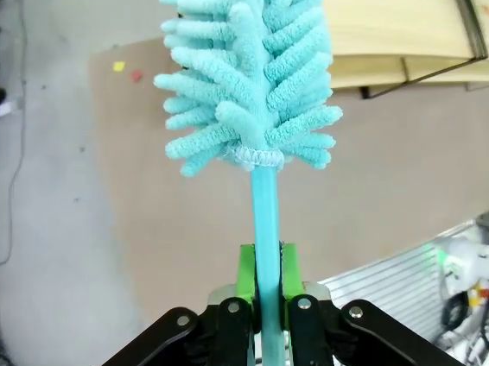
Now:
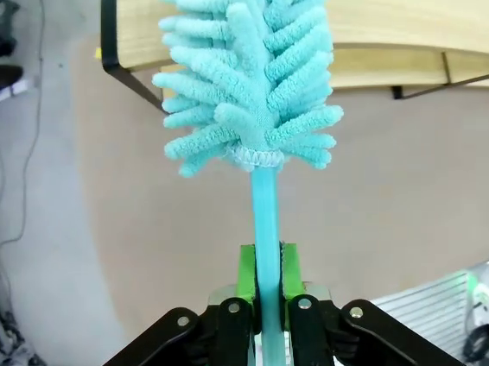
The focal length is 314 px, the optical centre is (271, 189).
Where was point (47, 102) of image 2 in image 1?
[31, 123]
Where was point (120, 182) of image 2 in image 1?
[143, 176]
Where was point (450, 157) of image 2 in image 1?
[410, 144]
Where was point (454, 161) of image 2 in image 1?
[413, 147]
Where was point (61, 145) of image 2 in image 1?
[47, 165]
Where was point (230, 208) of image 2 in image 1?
[238, 193]
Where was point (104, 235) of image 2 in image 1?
[128, 224]
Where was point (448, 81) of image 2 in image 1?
[407, 79]
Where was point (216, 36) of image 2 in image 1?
moved
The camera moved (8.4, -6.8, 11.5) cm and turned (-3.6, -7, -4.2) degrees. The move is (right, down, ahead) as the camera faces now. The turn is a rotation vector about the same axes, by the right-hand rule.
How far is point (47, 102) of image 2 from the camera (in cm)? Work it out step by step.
Match in image 1: (31, 123)
Lens distortion: too large to triangulate
Depth by eye ≈ 125.0 cm
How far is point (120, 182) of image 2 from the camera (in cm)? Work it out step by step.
Match in image 1: (143, 176)
Lens distortion: too large to triangulate
Depth by eye ≈ 50.0 cm
